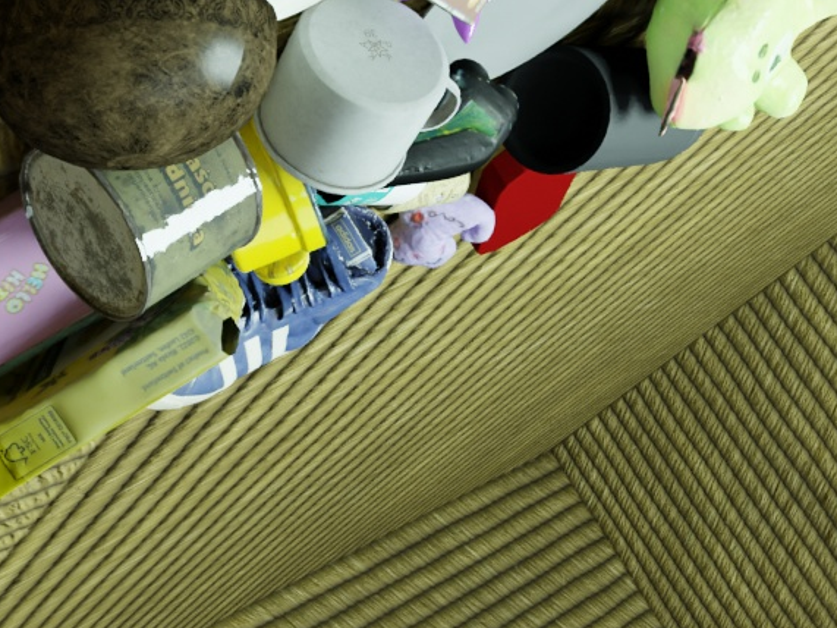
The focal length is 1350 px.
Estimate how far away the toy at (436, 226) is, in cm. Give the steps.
Edges: (393, 248), (495, 218)
Real size parallel to the image plane ~ 8.2 cm
Apparent size = sqrt((495 - 393)**2 + (248 - 218)**2) = 106 px
Depth = focal length * real size / apparent size = 1350 * 8.2 / 106 = 104.4 cm
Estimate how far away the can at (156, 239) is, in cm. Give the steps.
Edges: (24, 211), (262, 211)
Real size parallel to the image plane ~ 11.1 cm
Apparent size = 262 - 24 = 238 px
Depth = focal length * real size / apparent size = 1350 * 11.1 / 238 = 63.0 cm
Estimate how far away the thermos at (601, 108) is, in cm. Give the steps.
Edges: (507, 151), (703, 132)
Real size parallel to the image plane ~ 14.0 cm
Apparent size = sqrt((703 - 507)**2 + (151 - 132)**2) = 197 px
Depth = focal length * real size / apparent size = 1350 * 14.0 / 197 = 95.9 cm
